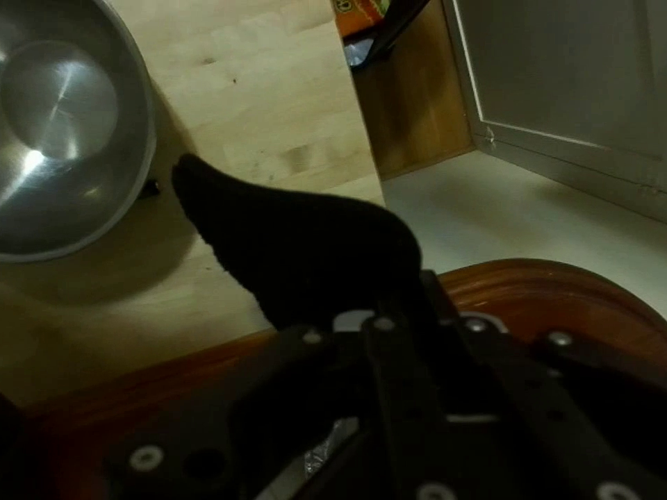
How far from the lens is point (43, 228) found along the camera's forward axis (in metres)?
0.400

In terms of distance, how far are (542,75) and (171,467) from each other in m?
1.018

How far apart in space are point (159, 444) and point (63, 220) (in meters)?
0.383

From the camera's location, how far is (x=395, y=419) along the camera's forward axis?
3.44 inches

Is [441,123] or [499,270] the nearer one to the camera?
[499,270]

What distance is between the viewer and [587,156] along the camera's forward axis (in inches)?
35.31

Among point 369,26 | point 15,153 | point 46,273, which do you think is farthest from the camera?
point 369,26

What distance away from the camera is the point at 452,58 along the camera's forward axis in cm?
132.1

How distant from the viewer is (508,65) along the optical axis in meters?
1.065

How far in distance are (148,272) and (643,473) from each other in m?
0.477

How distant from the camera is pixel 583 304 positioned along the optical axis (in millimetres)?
382

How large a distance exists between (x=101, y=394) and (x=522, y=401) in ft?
1.181

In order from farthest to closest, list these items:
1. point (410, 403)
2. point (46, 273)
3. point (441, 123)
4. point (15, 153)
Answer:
1. point (441, 123)
2. point (46, 273)
3. point (15, 153)
4. point (410, 403)

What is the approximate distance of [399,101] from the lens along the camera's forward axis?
1.340 metres

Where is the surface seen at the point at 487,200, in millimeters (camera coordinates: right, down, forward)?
(309, -100, 1049)

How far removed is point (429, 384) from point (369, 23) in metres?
0.779

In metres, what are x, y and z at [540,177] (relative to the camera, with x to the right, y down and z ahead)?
(0.422, -0.148, 1.068)

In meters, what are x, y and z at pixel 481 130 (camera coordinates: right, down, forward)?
(0.372, -0.301, 1.309)

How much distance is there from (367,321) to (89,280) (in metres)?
0.438

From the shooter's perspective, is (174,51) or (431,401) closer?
(431,401)

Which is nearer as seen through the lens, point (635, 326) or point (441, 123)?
point (635, 326)

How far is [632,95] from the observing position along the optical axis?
738 millimetres

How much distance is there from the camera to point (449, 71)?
133.2cm
